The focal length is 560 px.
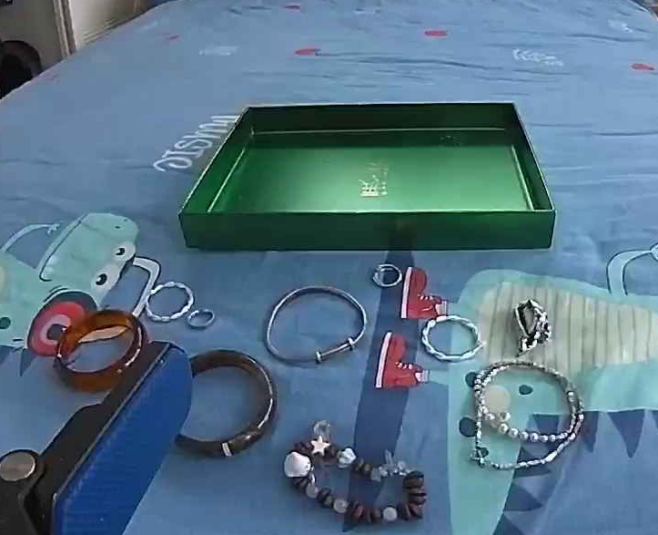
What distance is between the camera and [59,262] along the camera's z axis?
482 millimetres

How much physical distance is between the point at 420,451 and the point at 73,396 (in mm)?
238

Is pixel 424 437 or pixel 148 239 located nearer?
pixel 424 437

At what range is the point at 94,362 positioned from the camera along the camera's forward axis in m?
0.385

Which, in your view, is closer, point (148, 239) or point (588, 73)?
point (148, 239)

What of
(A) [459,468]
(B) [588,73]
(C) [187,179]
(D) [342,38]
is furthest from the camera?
(D) [342,38]

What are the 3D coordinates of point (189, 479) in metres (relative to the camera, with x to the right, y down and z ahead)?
(-0.085, 0.125, 0.308)

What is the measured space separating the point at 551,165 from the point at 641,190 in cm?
9.8

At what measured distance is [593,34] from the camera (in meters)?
0.962

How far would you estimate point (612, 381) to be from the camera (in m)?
0.312

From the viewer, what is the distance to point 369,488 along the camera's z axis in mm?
293

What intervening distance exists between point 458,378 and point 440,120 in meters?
0.344

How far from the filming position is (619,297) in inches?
14.37

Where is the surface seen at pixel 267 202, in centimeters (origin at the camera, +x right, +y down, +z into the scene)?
(-5.8, -5.8, 51.6)

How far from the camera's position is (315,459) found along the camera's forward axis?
309mm

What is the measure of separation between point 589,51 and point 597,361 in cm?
74.4

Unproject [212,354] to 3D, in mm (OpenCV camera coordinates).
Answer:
(-79, 59, 370)

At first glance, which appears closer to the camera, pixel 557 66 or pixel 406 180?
pixel 406 180

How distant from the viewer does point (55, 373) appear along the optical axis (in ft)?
1.240

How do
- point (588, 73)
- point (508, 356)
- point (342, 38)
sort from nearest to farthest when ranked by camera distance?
point (508, 356) → point (588, 73) → point (342, 38)

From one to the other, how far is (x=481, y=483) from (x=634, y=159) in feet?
1.327

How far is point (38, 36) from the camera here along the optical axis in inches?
63.80

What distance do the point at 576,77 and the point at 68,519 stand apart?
2.797ft
